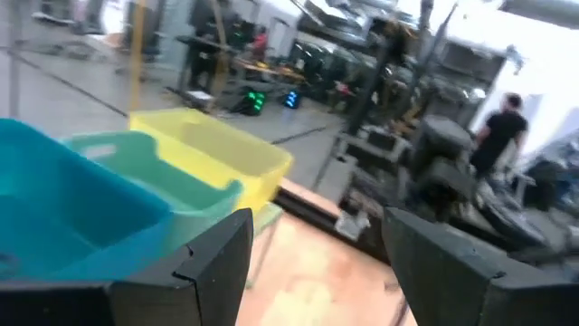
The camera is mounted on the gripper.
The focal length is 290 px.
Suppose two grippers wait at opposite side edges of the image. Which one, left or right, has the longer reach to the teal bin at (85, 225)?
right
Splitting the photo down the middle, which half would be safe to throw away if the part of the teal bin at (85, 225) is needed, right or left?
right
